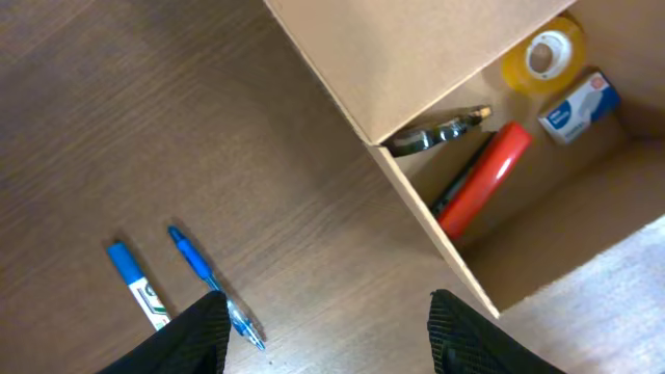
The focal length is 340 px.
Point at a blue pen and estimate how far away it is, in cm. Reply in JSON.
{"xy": [243, 325], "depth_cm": 31.7}
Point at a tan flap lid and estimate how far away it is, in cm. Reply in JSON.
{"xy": [393, 51], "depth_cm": 19.1}
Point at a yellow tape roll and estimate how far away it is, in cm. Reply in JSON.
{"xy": [543, 62], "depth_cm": 27.6}
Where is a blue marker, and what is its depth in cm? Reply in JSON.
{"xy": [128, 268], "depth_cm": 30.4}
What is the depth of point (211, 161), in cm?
29.9
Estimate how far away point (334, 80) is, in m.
0.191
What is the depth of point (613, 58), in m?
0.248
